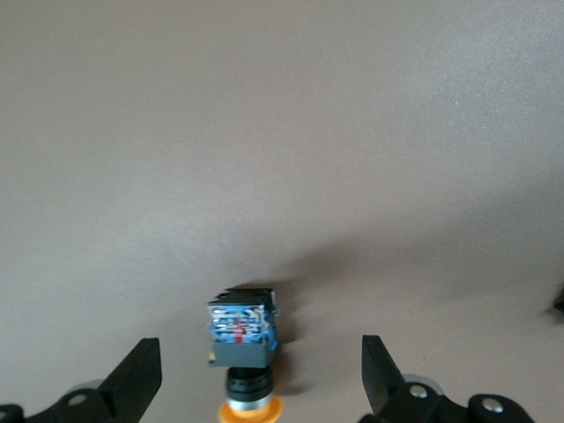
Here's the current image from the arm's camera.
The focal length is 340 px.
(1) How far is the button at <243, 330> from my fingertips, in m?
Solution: 0.033 m
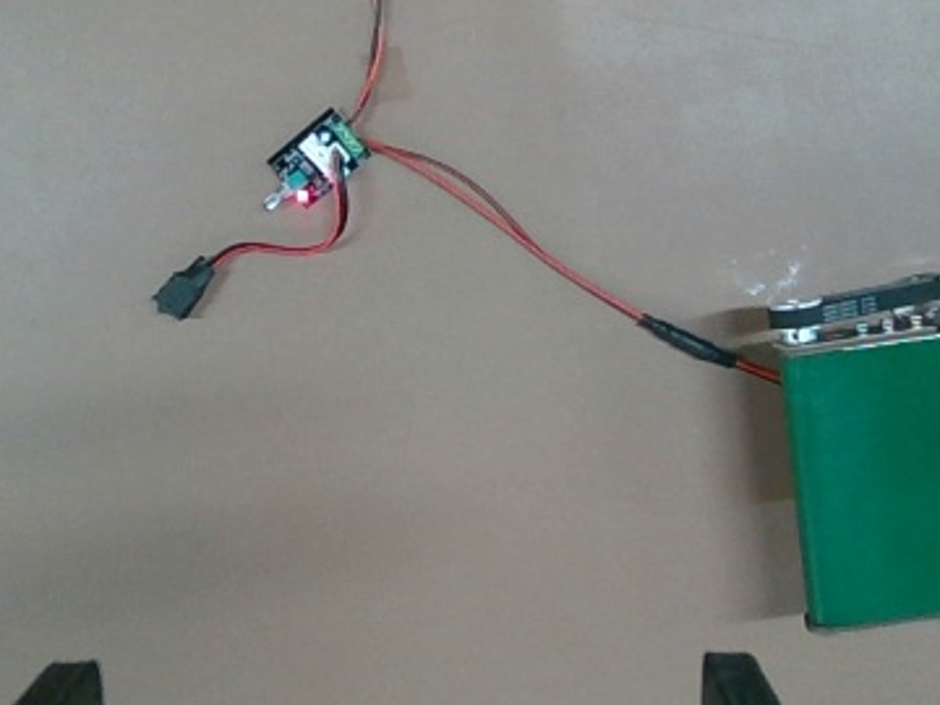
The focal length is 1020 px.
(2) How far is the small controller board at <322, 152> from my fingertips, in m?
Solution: 0.438 m
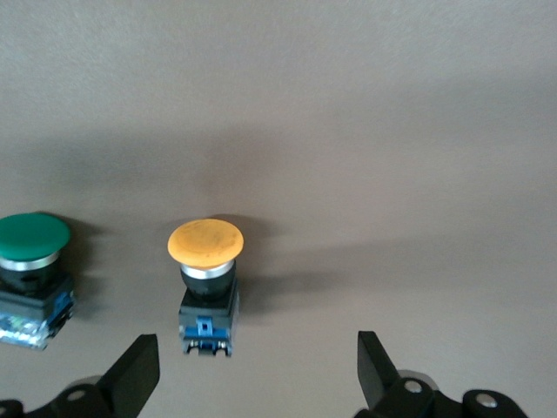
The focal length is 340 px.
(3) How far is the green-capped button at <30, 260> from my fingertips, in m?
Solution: 0.130 m
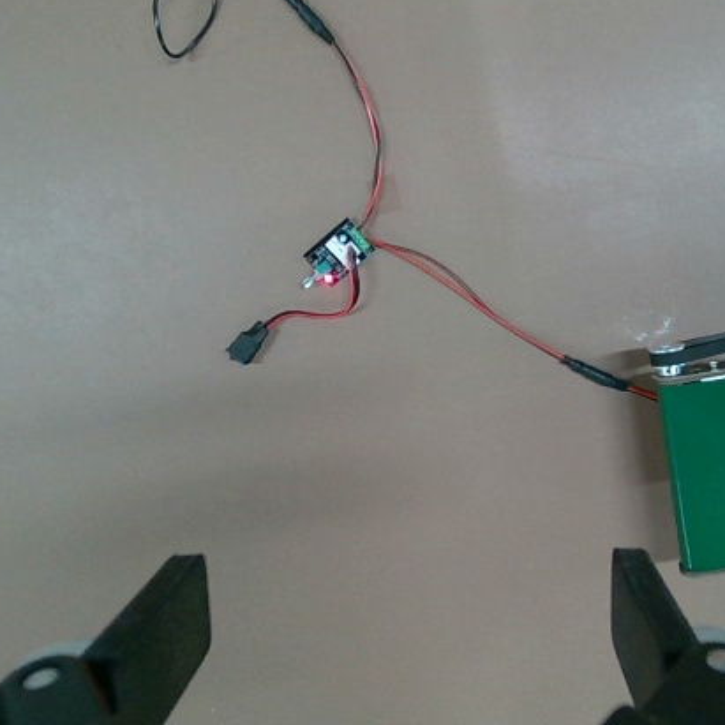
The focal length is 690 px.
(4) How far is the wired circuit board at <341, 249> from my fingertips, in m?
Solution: 0.423 m
